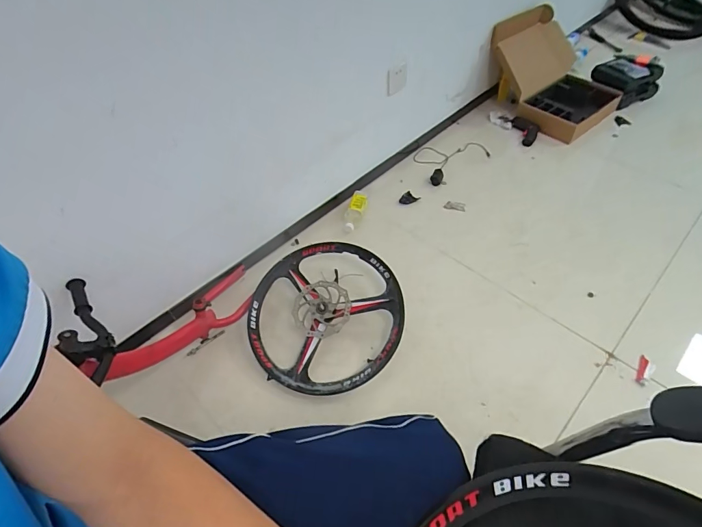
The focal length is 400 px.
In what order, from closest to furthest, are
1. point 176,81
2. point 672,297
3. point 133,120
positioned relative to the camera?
1. point 176,81
2. point 133,120
3. point 672,297

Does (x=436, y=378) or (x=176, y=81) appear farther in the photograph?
(x=436, y=378)

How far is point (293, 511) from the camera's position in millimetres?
378

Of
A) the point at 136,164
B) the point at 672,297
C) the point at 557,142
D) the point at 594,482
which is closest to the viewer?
the point at 594,482

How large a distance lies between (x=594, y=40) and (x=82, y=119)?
245.3 cm

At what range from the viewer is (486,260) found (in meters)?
1.254

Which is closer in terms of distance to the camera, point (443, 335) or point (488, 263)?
point (443, 335)

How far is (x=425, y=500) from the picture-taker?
42.8 centimetres

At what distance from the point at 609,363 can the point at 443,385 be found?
0.422m

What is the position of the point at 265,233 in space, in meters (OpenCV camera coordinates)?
(-0.259, -0.092, 1.218)

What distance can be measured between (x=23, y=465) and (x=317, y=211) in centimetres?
119.0

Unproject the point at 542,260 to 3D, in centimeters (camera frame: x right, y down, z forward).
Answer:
(58.7, -0.9, 123.9)

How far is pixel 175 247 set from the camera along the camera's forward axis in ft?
2.957

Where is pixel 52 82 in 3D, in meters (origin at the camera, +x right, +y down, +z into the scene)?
(-0.489, -0.296, 0.660)

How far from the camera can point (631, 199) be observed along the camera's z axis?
4.484 feet

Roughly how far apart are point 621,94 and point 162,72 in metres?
1.854

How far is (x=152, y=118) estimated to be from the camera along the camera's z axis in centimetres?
63.2

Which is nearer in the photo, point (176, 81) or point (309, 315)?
point (176, 81)

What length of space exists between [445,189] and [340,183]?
39.1 cm

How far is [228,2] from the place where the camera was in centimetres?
35.7

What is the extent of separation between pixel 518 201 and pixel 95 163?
125.7 cm

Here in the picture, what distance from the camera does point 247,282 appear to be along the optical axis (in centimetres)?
127.0

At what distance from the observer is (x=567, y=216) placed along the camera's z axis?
137.4cm
